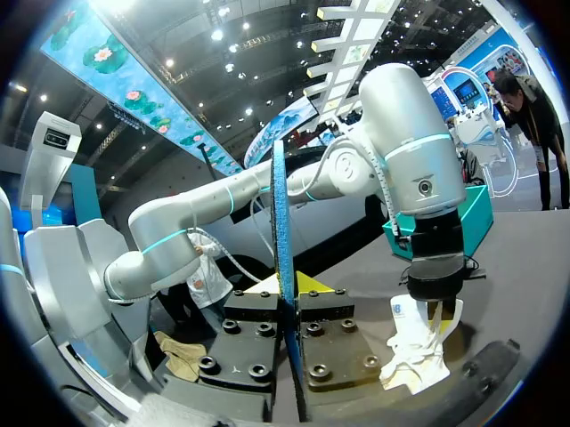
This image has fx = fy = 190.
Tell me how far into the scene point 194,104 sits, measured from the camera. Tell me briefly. The range from the camera to point 194,104 is 4.69 m.
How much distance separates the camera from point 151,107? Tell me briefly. By my estimate, point 151,107 is 3.73 m from the camera.
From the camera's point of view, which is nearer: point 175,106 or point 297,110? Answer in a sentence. Comparing how far point 175,106 and point 297,110 are from the camera, the nearer is point 175,106.
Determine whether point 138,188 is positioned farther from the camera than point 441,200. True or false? true
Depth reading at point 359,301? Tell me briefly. By my estimate, point 359,301 is 0.55 m from the camera.
